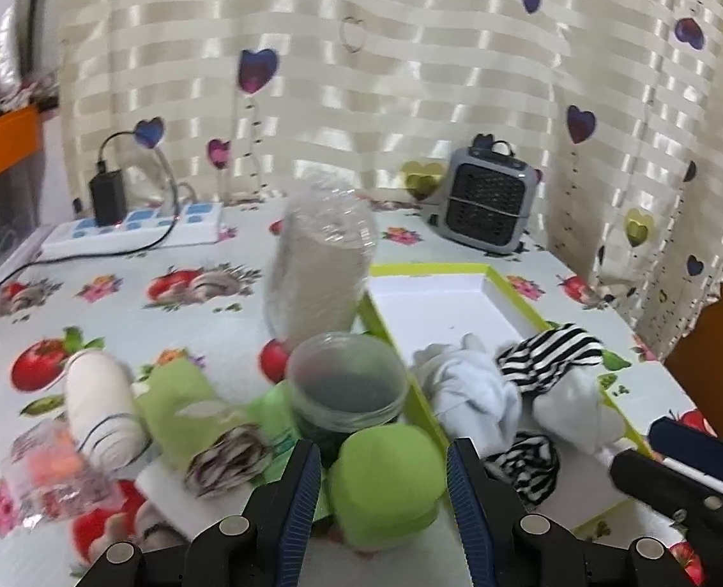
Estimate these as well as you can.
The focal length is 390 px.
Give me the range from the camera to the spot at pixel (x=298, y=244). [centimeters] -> 26.1 cm
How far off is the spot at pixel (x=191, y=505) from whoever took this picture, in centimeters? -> 17.7 cm
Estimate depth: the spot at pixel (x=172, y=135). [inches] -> 19.5 in
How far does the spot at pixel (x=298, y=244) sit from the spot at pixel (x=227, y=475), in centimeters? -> 15.2 cm
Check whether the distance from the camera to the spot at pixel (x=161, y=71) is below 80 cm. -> Yes
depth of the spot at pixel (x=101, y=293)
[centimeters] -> 35.6 cm
